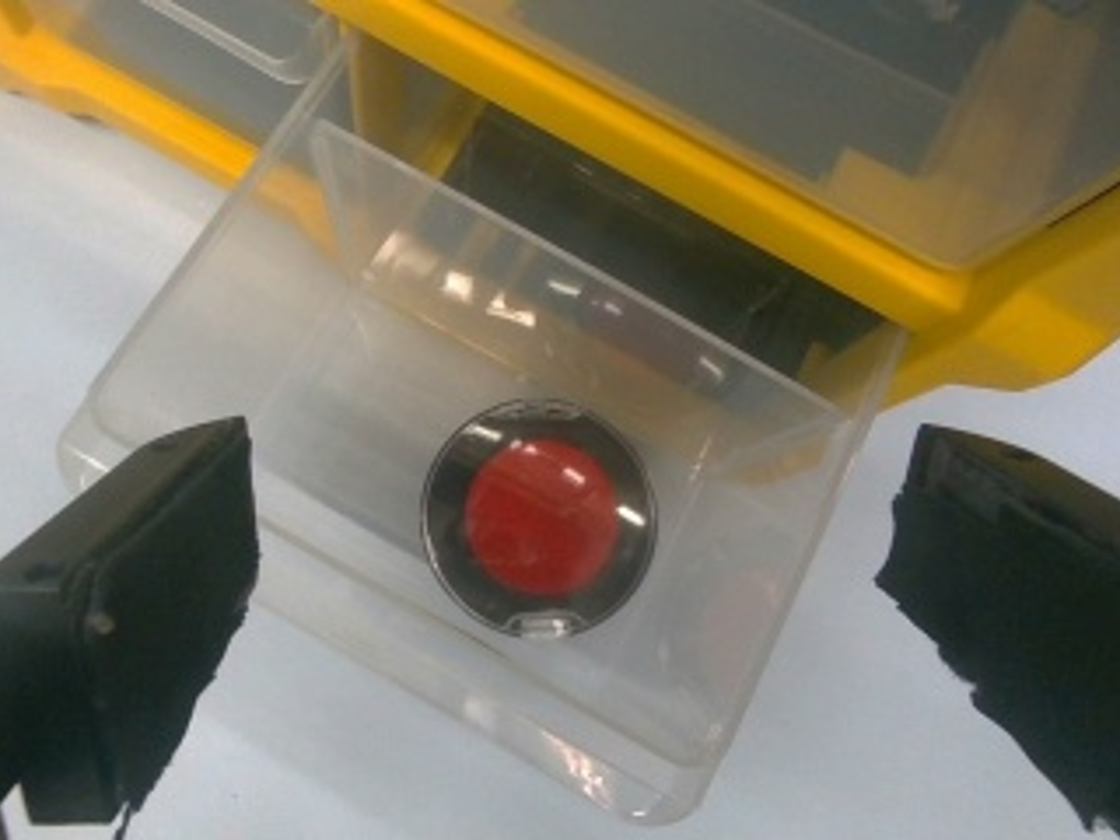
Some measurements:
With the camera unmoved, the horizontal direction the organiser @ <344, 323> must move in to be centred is right.
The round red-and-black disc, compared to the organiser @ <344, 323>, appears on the right side in the image.
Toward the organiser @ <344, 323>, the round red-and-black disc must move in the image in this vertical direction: up.
